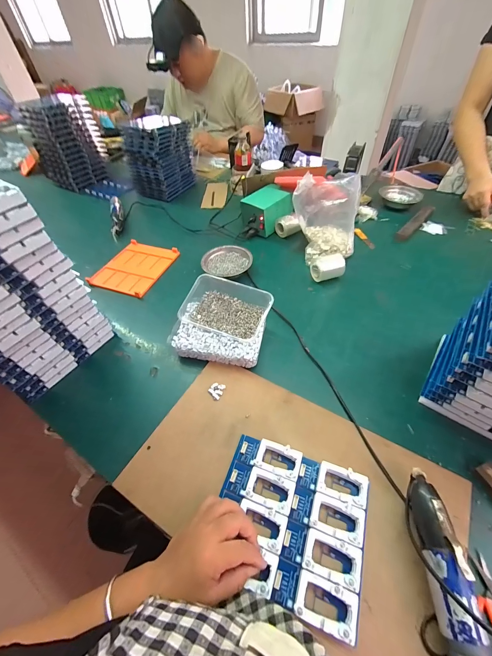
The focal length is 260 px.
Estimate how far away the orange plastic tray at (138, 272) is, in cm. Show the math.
Endpoints: (86, 281), (179, 252)
True span: about 27.3 cm
Span in pixels = sqrt((179 - 86)^2 + (281 - 252)^2) = 97 px
Depth = focal length * true span / span in pixels = 260 * 27.3 / 97 = 73.2 cm
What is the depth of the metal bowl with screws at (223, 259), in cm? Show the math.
Endpoints: (200, 261), (252, 261)
True span: about 13.7 cm
Span in pixels = 252 - 200 = 52 px
Depth = focal length * true span / span in pixels = 260 * 13.7 / 52 = 68.5 cm
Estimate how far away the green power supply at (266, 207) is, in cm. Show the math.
Endpoints: (266, 185), (266, 238)
True span: about 16.0 cm
Span in pixels = 238 - 185 = 53 px
Depth = focal length * true span / span in pixels = 260 * 16.0 / 53 = 78.5 cm
